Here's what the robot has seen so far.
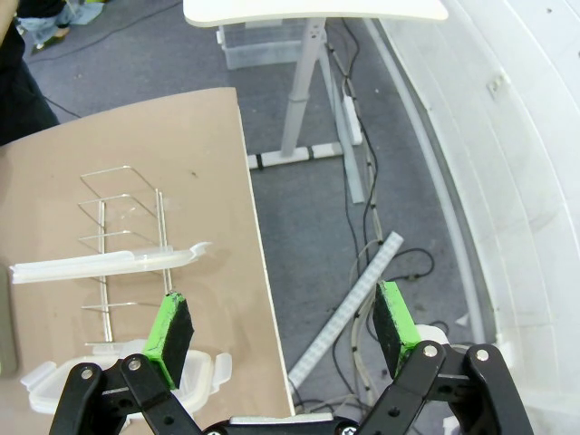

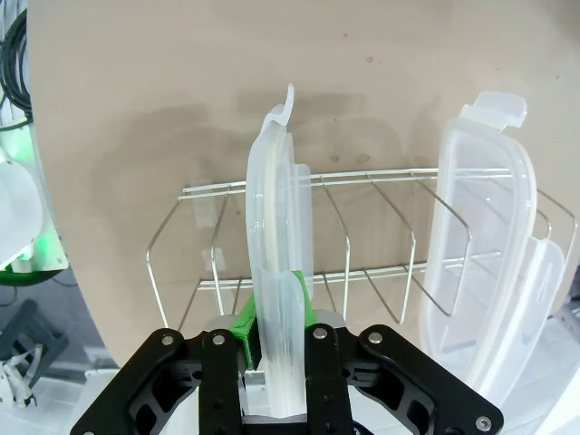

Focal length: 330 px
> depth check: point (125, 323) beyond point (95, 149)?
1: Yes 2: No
1: Yes
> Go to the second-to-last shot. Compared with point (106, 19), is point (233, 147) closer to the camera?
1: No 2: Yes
2: Yes
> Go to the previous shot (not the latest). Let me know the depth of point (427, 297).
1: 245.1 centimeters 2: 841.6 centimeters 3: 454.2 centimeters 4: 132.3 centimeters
4: 132.3 centimeters
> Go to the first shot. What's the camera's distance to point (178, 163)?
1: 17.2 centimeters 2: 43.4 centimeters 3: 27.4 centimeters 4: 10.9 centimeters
2: 43.4 centimeters
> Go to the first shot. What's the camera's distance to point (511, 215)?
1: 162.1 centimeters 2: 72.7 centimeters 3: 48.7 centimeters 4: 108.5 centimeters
4: 108.5 centimeters
